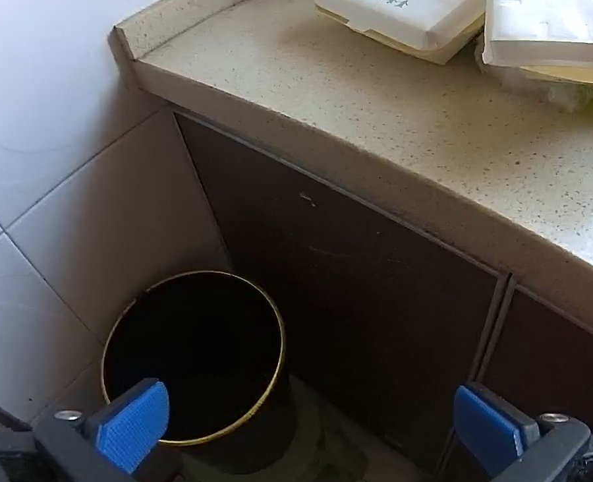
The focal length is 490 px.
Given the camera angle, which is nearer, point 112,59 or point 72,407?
point 112,59

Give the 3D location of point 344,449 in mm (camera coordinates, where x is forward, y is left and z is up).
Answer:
(752, -77, -337)

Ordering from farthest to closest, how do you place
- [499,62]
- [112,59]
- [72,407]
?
[72,407], [112,59], [499,62]

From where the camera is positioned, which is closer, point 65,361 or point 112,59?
point 112,59

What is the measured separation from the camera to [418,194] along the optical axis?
281 mm

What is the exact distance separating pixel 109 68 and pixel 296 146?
0.758 ft

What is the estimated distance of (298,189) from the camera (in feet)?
1.386

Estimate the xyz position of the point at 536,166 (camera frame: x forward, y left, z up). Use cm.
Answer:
(26.3, -13.9, 4.5)

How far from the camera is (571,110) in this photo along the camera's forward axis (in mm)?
283

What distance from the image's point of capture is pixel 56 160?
442mm

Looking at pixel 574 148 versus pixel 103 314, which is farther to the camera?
pixel 103 314

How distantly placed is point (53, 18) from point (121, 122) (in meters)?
0.137

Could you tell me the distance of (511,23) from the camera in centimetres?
24.1

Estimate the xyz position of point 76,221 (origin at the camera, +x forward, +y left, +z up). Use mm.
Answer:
(490, 234, 23)

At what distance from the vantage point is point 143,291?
594 millimetres

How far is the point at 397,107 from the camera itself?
1.041 feet

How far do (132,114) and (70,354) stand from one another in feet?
0.977

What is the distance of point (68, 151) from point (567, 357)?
0.468m

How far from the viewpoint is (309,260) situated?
50.8cm

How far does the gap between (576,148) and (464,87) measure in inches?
3.62

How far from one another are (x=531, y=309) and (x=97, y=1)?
44.1 cm

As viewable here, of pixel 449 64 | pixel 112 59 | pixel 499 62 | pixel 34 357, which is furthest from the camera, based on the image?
pixel 34 357

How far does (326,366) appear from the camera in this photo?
713 mm
